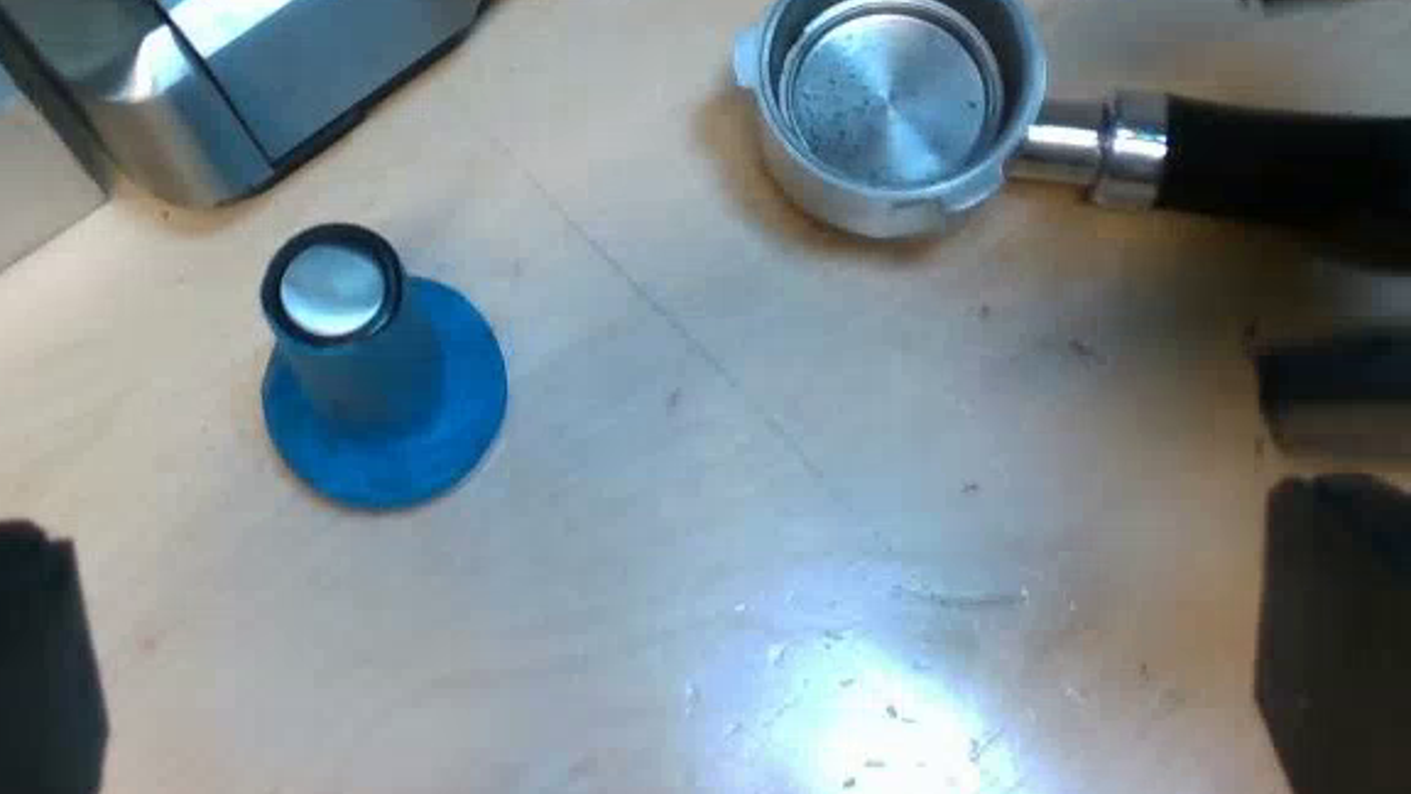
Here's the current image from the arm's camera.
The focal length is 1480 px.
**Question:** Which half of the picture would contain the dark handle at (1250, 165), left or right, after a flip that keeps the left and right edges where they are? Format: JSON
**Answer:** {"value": "right"}

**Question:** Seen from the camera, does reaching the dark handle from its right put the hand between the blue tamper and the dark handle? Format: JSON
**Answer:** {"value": "no"}

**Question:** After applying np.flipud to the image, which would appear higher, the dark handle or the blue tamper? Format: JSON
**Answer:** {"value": "the blue tamper"}

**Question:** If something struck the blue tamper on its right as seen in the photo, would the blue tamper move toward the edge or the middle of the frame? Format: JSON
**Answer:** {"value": "the edge"}

